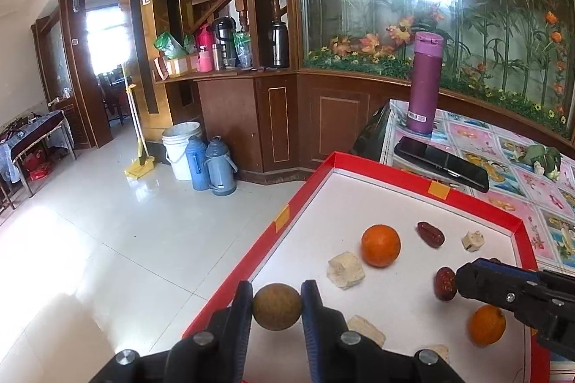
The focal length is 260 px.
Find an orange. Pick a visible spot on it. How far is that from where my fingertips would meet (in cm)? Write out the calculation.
Where the fingertips would meet: at (275, 289), depth ≈ 13.1 cm
Orange: at (381, 243), depth ≈ 18.4 cm
Ahead = object depth - fingertip depth = 18.4 - 13.1 = 5.3 cm
Right of the fingertips ≈ 8.0 cm
Down from the fingertips ≈ -1.8 cm
Distance = √(ahead² + right² + down²) = √(5.3² + 8.0² + (-1.8)²) = 9.8 cm
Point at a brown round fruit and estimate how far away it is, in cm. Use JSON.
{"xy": [278, 304], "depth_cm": 11.0}
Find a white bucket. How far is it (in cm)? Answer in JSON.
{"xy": [174, 139], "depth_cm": 162.3}
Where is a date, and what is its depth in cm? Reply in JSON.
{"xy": [430, 234], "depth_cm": 21.3}
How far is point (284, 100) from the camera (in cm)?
138.9
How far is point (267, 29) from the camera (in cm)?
125.5
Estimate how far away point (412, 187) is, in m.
0.271
